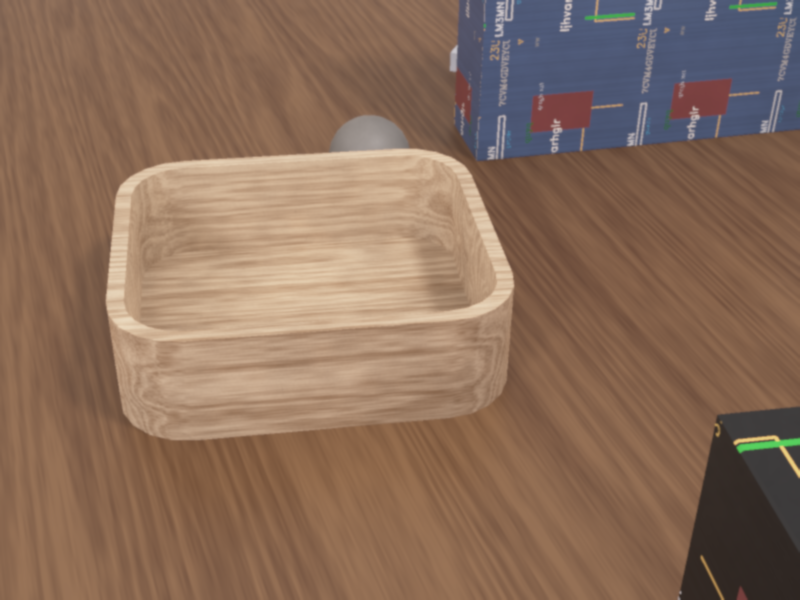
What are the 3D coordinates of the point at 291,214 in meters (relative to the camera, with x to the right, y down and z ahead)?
(-0.062, -0.049, 0.682)

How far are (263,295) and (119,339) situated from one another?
12.6 centimetres

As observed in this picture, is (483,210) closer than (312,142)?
Yes

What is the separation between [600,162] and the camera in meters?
0.790

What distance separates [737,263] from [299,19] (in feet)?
1.536

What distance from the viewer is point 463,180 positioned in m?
0.647

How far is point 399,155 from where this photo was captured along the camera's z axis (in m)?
0.671

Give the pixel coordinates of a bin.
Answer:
[305,270]

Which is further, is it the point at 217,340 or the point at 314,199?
the point at 314,199

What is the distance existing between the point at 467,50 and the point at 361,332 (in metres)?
0.309

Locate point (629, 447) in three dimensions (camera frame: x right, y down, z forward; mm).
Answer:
(107, 69, 554)

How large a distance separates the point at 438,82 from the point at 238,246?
0.273 m

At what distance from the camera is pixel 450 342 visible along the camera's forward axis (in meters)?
0.544

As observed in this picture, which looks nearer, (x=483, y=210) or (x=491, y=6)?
(x=483, y=210)

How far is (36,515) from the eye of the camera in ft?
1.680

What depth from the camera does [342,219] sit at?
0.689 metres

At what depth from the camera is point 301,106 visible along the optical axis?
0.855m

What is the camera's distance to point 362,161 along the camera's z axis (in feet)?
2.196
